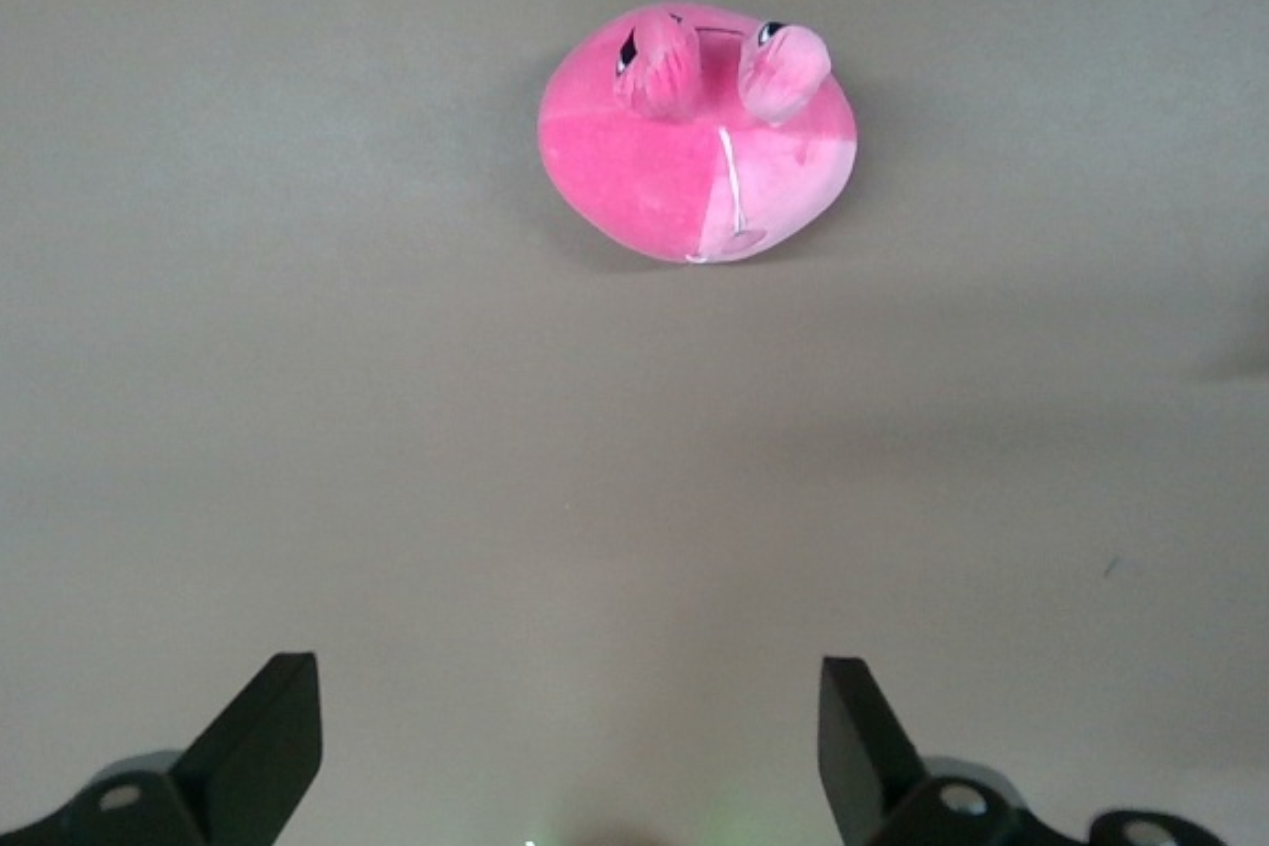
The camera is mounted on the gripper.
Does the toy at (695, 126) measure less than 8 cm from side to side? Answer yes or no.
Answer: No
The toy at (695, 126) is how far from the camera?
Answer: 45.0 cm
